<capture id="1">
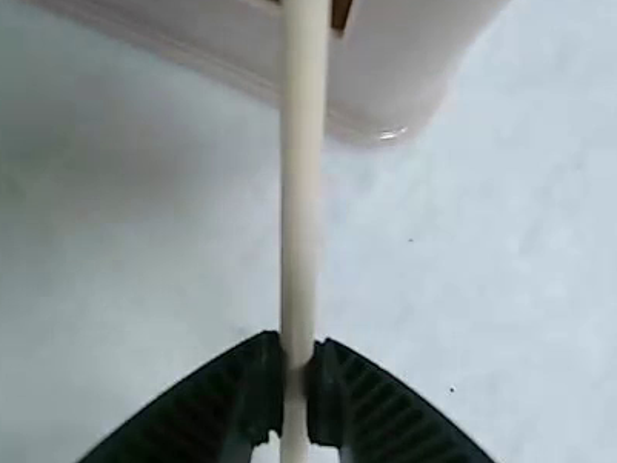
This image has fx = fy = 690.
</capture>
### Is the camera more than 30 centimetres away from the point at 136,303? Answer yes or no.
no

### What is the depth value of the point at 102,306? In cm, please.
19.1 centimetres

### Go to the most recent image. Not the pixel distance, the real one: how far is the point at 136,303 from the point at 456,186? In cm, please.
9.6 centimetres

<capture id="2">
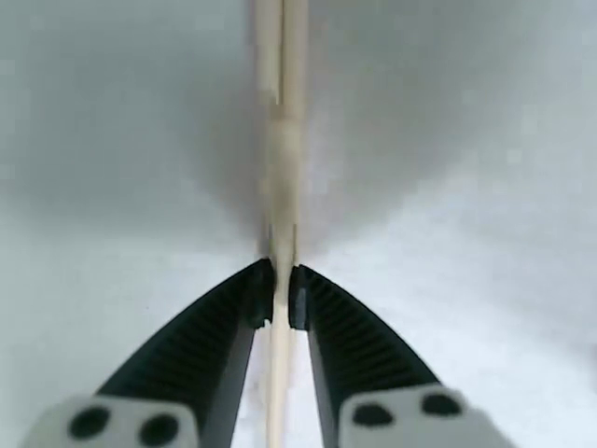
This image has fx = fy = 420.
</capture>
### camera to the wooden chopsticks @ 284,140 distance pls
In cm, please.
11.4 centimetres

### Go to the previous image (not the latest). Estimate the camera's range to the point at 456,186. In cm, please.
20.1 centimetres

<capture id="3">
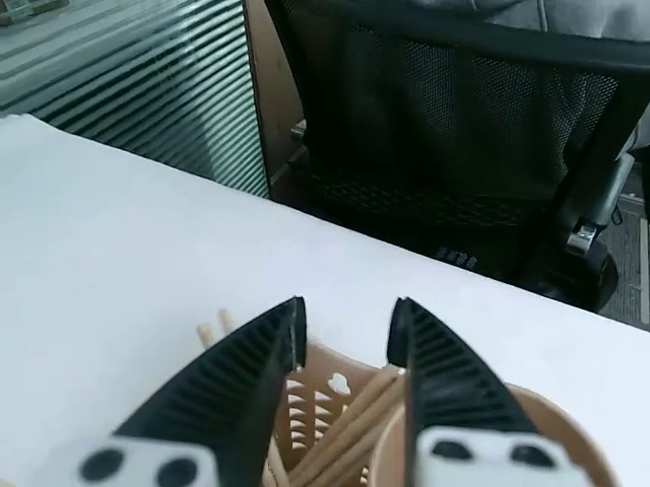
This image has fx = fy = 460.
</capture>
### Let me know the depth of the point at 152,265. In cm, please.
43.4 centimetres

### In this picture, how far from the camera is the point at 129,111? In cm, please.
86.0 centimetres

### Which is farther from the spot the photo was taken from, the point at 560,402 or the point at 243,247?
the point at 243,247

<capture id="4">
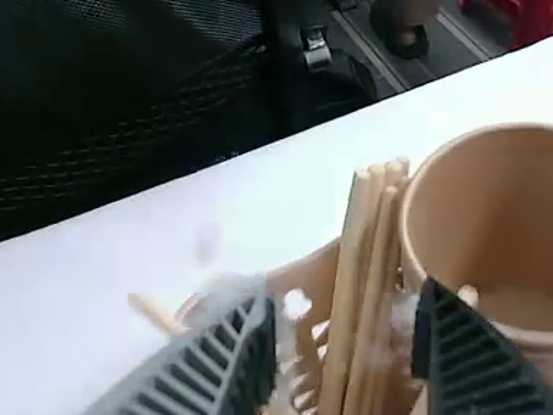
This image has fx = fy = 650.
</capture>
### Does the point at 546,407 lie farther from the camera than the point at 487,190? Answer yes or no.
no

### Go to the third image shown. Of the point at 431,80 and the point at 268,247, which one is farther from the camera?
the point at 431,80

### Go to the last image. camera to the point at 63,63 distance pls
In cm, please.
61.6 centimetres

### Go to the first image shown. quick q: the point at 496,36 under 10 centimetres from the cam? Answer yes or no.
no

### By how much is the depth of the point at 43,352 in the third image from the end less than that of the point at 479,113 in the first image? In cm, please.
5.4 centimetres

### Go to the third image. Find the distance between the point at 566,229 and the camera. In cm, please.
67.0 centimetres

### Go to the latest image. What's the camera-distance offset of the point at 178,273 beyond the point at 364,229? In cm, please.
21.9 centimetres

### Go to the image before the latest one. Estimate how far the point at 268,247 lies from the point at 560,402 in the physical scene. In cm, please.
28.7 centimetres

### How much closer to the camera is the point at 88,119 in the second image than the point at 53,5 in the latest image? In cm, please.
45.2 centimetres

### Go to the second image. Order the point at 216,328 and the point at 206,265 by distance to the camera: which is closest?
the point at 216,328

